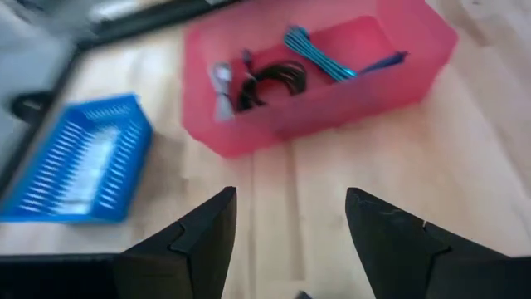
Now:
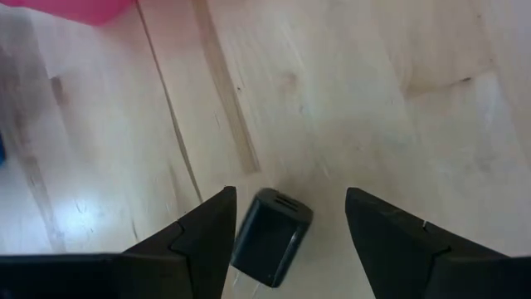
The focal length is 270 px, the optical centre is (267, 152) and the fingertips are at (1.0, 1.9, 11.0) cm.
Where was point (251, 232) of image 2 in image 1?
out of view
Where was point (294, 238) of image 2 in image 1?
out of view
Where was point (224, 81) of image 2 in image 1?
[293, 211]
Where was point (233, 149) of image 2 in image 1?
[288, 259]
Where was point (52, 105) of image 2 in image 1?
[176, 193]
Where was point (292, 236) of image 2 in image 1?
out of view
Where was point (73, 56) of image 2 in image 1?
[201, 170]
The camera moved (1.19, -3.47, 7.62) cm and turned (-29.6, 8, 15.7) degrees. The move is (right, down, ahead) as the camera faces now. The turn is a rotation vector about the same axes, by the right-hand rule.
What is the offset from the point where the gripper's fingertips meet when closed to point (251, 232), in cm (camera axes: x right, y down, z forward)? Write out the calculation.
Match in image 1: out of view, so can't triangulate
Estimated depth: about 13.5 cm
Right of the camera = (x - centre x) * depth / focal length = (251 - 267) * 13.5 / 270 = -0.8 cm
Down from the camera = (y - centre y) * depth / focal length = (232 - 152) * 13.5 / 270 = 4.0 cm
Offset = (right, down, depth) - fingertips = (-0.8, 4.0, 13.5) - (1.0, 1.9, 11.0) = (-1.8, 2.1, 2.5) cm
Is that point where the fingertips would close? no
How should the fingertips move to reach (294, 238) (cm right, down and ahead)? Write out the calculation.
Match in image 1: out of view, so can't triangulate
Estimated depth: about 13.1 cm
Right of the camera = (x - centre x) * depth / focal length = (294 - 267) * 13.1 / 270 = 1.3 cm
Down from the camera = (y - centre y) * depth / focal length = (238 - 152) * 13.1 / 270 = 4.2 cm
Offset = (right, down, depth) - fingertips = (1.3, 4.2, 13.1) - (1.0, 1.9, 11.0) = (0.3, 2.3, 2.1) cm
Is that point where the fingertips would close? no
